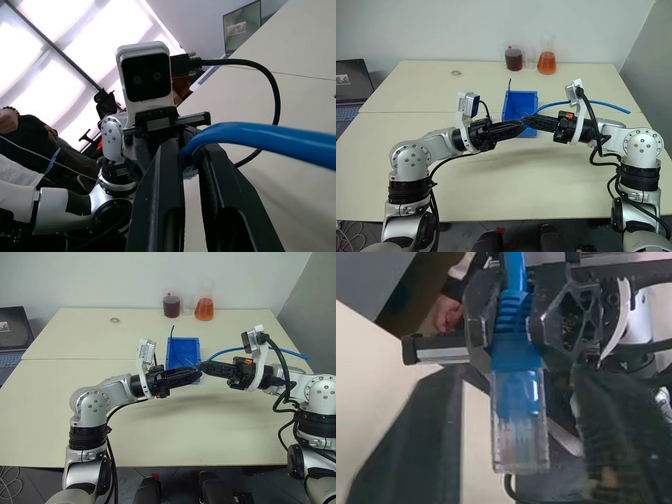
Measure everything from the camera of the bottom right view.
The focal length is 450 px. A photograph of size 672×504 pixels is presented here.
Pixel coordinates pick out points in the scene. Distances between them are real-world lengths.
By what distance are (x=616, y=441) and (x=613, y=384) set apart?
0.054ft

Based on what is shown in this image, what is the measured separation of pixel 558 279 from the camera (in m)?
0.139

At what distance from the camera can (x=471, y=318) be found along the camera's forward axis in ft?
0.362

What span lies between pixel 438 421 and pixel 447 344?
3.60 inches

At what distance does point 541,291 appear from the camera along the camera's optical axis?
0.128 meters

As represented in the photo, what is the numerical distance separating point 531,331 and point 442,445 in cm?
4.7

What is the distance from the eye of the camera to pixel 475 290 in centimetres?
13.2

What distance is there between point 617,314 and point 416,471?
138mm

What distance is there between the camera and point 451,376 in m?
0.089

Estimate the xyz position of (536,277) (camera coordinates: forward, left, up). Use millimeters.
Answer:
(144, -10, 32)

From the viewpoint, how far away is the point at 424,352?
0.165 meters

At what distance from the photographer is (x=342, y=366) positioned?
1.542 feet

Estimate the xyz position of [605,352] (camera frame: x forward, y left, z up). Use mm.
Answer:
(185, -41, 11)

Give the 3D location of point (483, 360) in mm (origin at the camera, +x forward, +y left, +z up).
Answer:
(112, 5, 5)

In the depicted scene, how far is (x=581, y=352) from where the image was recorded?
0.502 ft

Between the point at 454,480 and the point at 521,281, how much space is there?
67 mm

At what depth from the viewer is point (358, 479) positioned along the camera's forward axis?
6.9cm
